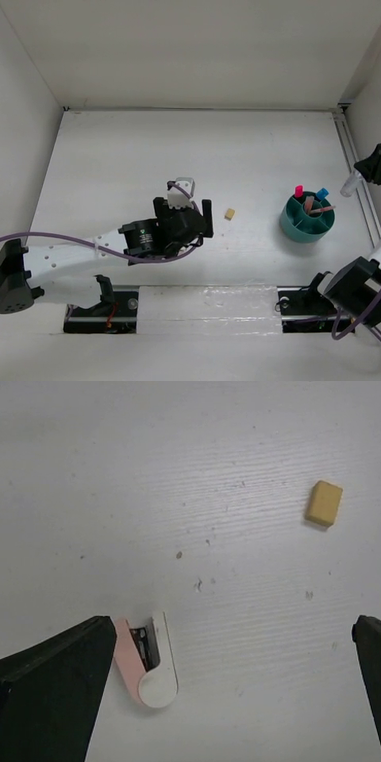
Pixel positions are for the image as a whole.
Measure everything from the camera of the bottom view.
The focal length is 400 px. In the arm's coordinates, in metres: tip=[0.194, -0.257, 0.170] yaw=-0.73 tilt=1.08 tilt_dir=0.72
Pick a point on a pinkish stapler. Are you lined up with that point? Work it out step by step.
Pinkish stapler: pixel (146, 660)
Going straight down, the gripper lands at: (196, 637)
Gap right in the picture ~ -0.034 m
Gap up in the picture ~ -0.016 m
Picture right, in the arm's axes = (cos(yaw), sin(yaw)) = (cos(-0.73), sin(-0.73)) = (0.745, -0.667)
Picture up, in the arm's axes = (-sin(yaw), cos(yaw)) = (0.667, 0.745)
Move = gap right * picture right + gap up * picture up = -0.034 * (0.745, -0.667) + (-0.016) * (0.667, 0.745) = (-0.036, 0.011) m
Target = tip + move = (0.194, -0.257) + (-0.036, 0.011) = (0.158, -0.246) m
Length of the move = sqrt((-0.036)**2 + 0.011**2) = 0.038 m
Lined up (within 0.02 m)? 0.038 >= 0.02, so no
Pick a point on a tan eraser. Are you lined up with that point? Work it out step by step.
Tan eraser: pixel (323, 504)
Going straight down, the gripper lands at: (196, 637)
Gap right in the picture ~ 0.100 m
Gap up in the picture ~ 0.108 m
Picture right, in the arm's axes = (cos(yaw), sin(yaw)) = (cos(-0.73), sin(-0.73)) = (0.745, -0.667)
Picture up, in the arm's axes = (-sin(yaw), cos(yaw)) = (0.667, 0.745)
Move = gap right * picture right + gap up * picture up = 0.100 * (0.745, -0.667) + 0.108 * (0.667, 0.745) = (0.147, 0.014) m
Target = tip + move = (0.194, -0.257) + (0.147, 0.014) = (0.341, -0.243) m
Length of the move = sqrt(0.147**2 + 0.014**2) = 0.148 m
Lined up (within 0.02 m)? 0.148 >= 0.02, so no
